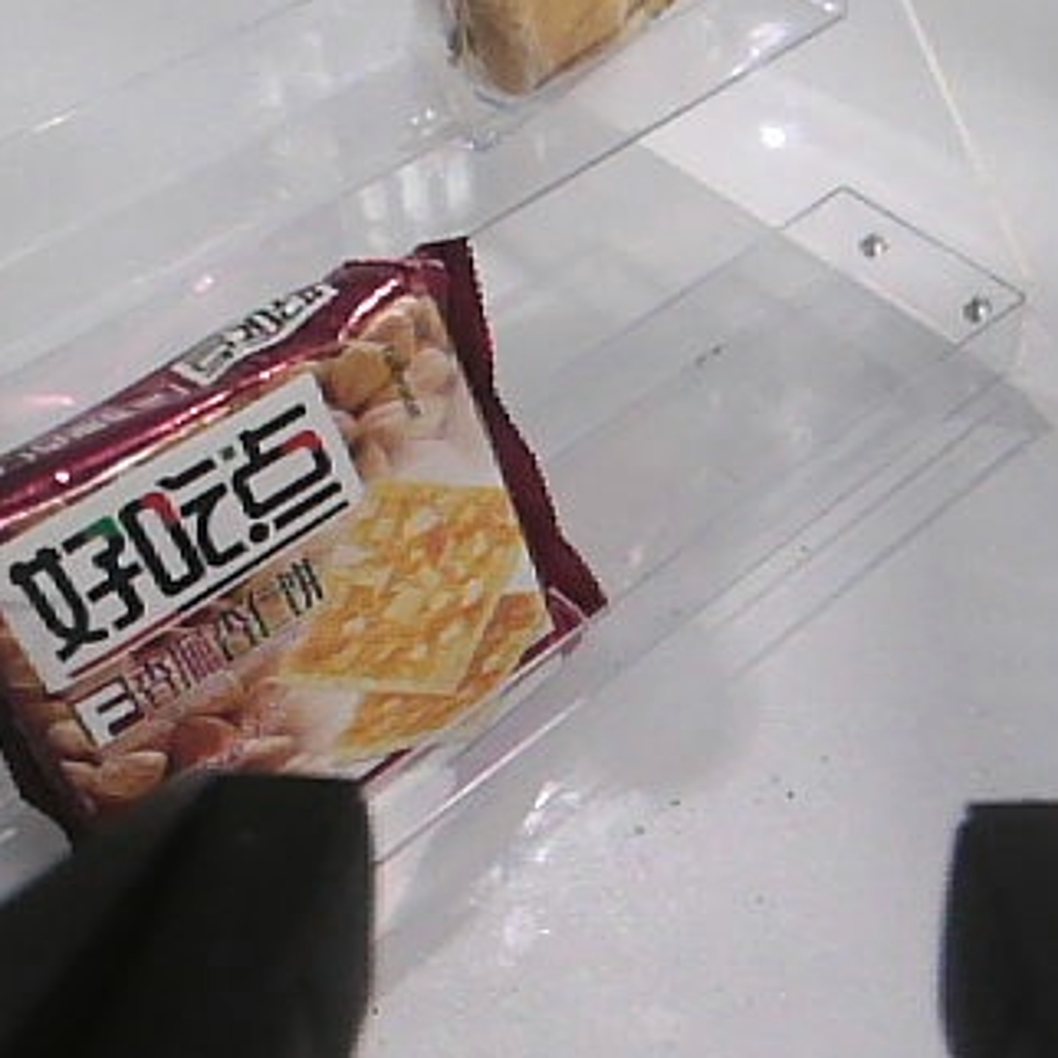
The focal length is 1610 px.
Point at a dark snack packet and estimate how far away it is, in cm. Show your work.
Location: (280, 563)
Edges: (143, 377), (363, 774)
Apparent size = sqrt((363 - 143)**2 + (774 - 377)**2) = 454 px
Real size ~ 11.1 cm
Depth = focal length * real size / apparent size = 1610 * 11.1 / 454 = 39.4 cm
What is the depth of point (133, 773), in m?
0.357
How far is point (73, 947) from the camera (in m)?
0.090
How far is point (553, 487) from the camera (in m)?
0.497
